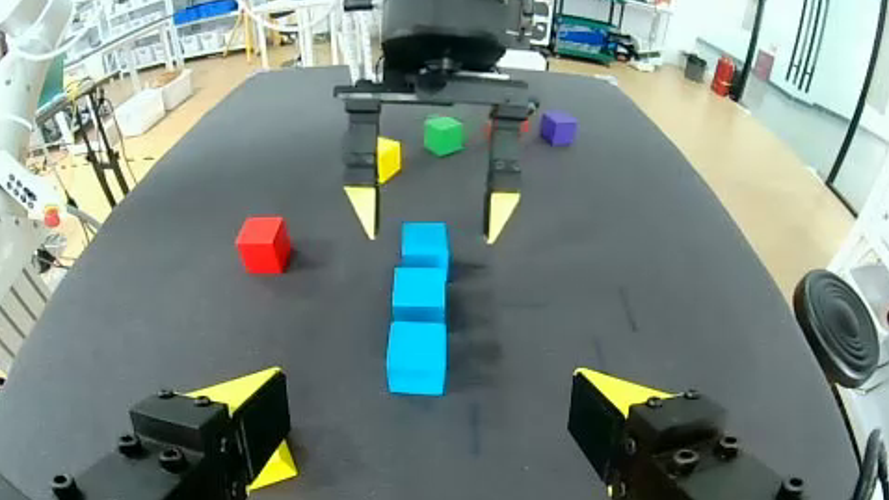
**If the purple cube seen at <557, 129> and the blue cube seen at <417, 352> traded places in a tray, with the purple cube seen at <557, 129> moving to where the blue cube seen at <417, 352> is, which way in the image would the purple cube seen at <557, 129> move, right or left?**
left

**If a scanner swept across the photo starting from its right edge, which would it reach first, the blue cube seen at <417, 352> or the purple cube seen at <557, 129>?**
the purple cube

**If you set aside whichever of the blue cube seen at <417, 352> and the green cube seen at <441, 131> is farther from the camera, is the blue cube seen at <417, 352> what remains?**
yes

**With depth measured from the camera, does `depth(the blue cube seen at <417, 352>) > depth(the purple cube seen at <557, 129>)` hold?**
no

